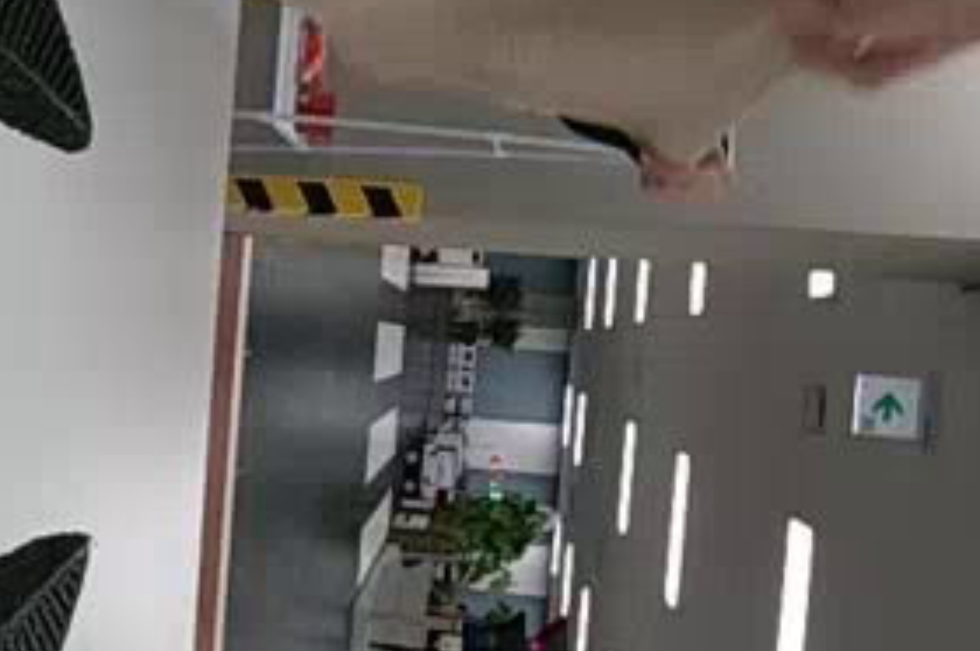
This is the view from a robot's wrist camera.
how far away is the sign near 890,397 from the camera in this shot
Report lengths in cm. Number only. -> 285.2
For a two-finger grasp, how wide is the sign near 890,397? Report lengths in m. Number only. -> 0.234
